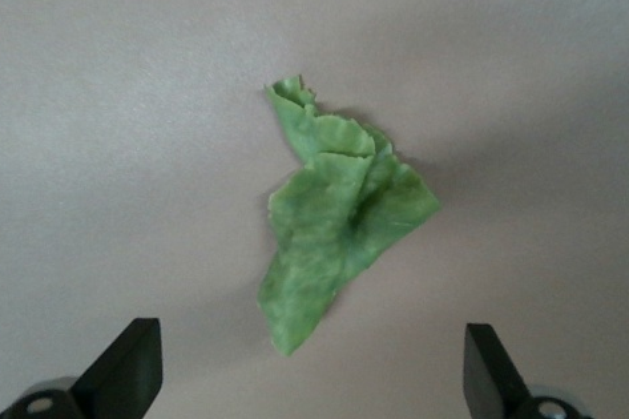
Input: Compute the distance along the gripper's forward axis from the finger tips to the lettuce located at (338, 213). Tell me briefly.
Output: Roughly 0.083 m.
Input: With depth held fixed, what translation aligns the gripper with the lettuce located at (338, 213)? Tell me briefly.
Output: 0.007 m to the right and 0.027 m up.
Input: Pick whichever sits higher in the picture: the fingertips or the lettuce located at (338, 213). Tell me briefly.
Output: The lettuce located at (338, 213) is higher in the picture.
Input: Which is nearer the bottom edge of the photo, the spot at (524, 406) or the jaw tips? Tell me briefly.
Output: The spot at (524, 406) is nearer the bottom of the photo than the jaw tips.
